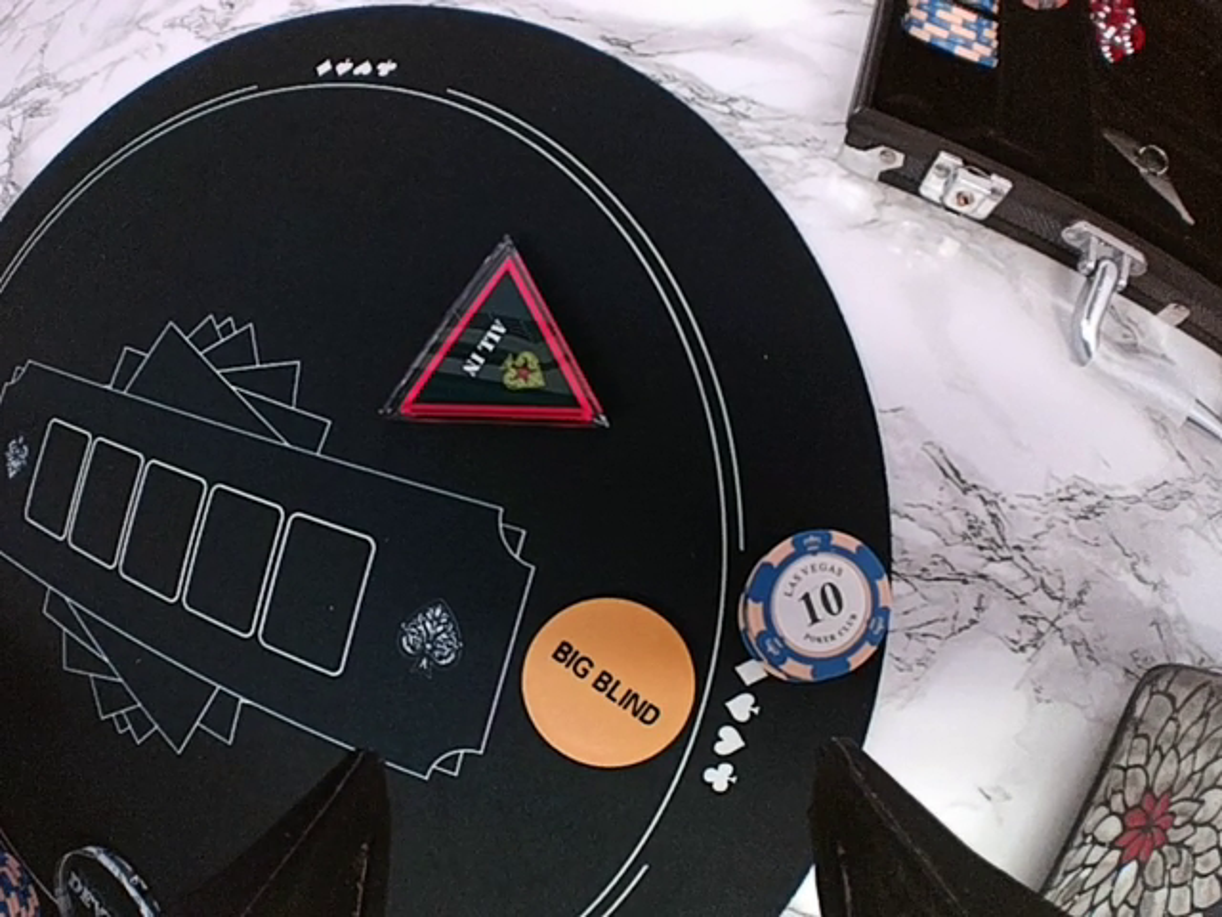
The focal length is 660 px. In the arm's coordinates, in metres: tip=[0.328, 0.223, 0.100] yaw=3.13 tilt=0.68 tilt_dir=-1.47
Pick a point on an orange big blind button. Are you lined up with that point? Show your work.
Orange big blind button: pixel (608, 673)
Going straight down, the gripper lands at: (625, 703)
Offset right in the image ≈ -0.005 m
Offset up in the image ≈ 0.009 m
Image right, in the arm's axes = (cos(yaw), sin(yaw)) = (cos(3.13), sin(3.13)) = (-1.000, 0.012)
Image up, in the arm's axes = (-sin(yaw), cos(yaw)) = (-0.012, -1.000)
Move = offset right * image right + offset up * image up = -0.005 * (-1.000, 0.012) + 0.009 * (-0.012, -1.000) = (0.005, -0.009) m
Target = tip + move = (0.328, 0.223) + (0.005, -0.009) = (0.333, 0.214) m
Distance to move = sqrt(0.005^2 + (-0.009)^2) = 0.010 m
Lined up (within 0.02 m)? 0.010 < 0.02, so yes
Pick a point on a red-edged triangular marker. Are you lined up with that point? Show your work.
Red-edged triangular marker: pixel (499, 363)
Going straight down, the gripper lands at: (625, 703)
Offset right in the image ≈ -0.037 m
Offset up in the image ≈ 0.100 m
Image right, in the arm's axes = (cos(yaw), sin(yaw)) = (cos(3.13), sin(3.13)) = (-1.000, 0.012)
Image up, in the arm's axes = (-sin(yaw), cos(yaw)) = (-0.012, -1.000)
Move = offset right * image right + offset up * image up = -0.037 * (-1.000, 0.012) + 0.100 * (-0.012, -1.000) = (0.036, -0.100) m
Target = tip + move = (0.328, 0.223) + (0.036, -0.100) = (0.364, 0.123) m
Distance to move = sqrt(0.036^2 + (-0.100)^2) = 0.106 m
Lined up (within 0.02 m)? 0.106 >= 0.02, so no
